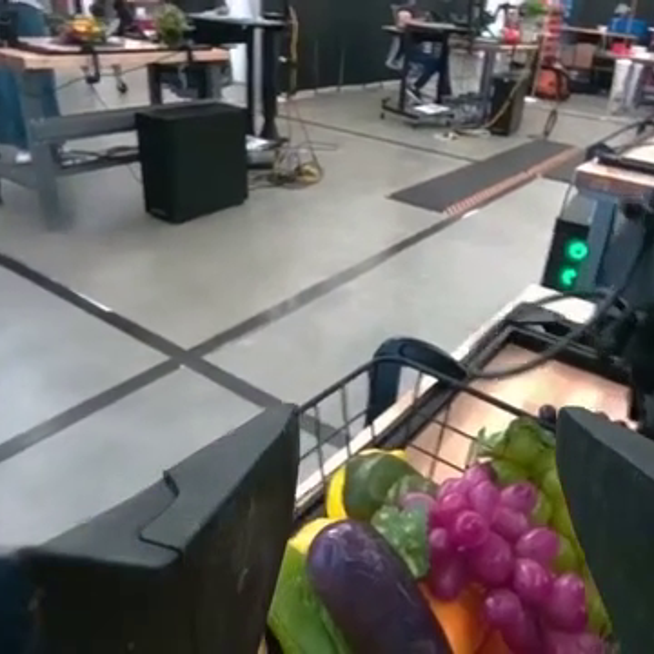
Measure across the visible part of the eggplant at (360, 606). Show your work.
Real size ~ 3.9 cm
Edge pixels: (334, 623), (411, 575)
Size in the image = sqrt((411 - 334)**2 + (623 - 575)**2) = 91 px
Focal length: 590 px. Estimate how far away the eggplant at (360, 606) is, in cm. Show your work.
Distance = focal length * real size / size in the image = 590 * 3.9 / 91 = 25.3 cm
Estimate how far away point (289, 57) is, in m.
4.767
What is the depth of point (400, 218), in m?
3.567
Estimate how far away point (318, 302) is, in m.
2.578
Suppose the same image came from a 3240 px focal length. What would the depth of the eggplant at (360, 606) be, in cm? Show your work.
Distance = focal length * real size / size in the image = 3240 * 3.9 / 91 = 138.9 cm
